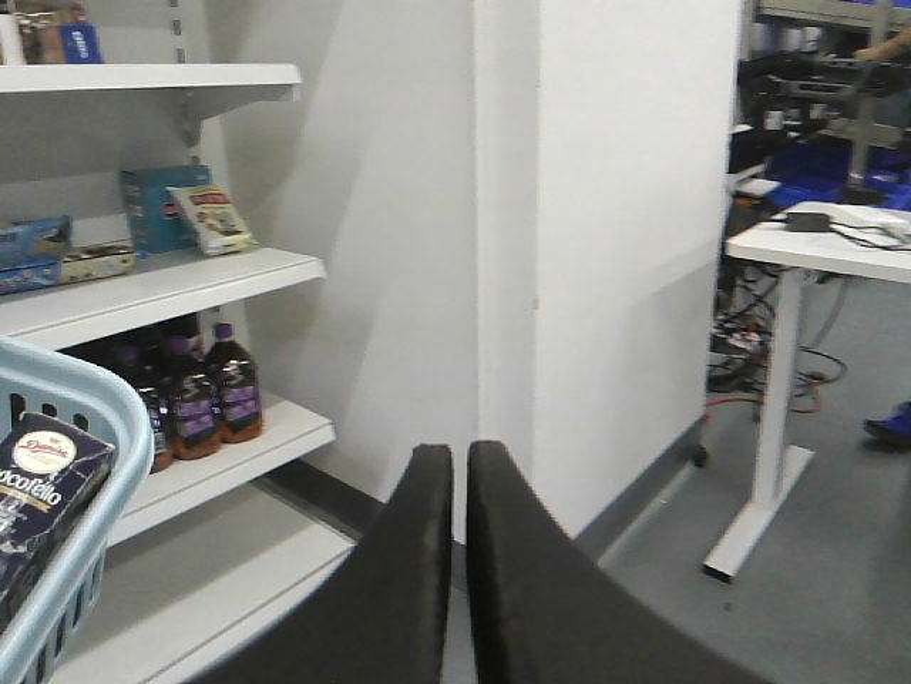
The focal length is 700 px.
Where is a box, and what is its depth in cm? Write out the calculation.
Pixel: (157, 227)
Endpoints: (164, 169), (171, 250)
Apparent span = √((171 - 164)² + (250 - 169)²) = 81 px
Real span ≈ 14.5 cm
Depth = focal length · real span / apparent span = 700 · 14.5 / 81 = 125.3 cm
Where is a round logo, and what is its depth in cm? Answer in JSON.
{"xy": [43, 452], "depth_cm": 30.9}
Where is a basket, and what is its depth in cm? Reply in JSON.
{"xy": [43, 381], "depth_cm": 35.5}
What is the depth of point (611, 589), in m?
0.08
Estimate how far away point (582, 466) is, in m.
1.44
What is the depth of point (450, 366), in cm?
132.1
